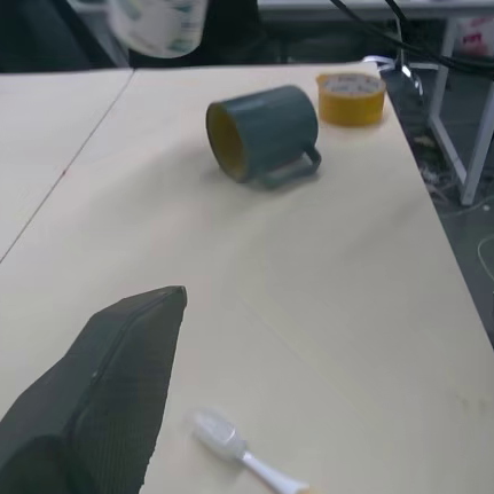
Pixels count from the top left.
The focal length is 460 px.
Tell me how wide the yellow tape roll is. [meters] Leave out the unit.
0.085

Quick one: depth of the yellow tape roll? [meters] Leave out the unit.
0.570

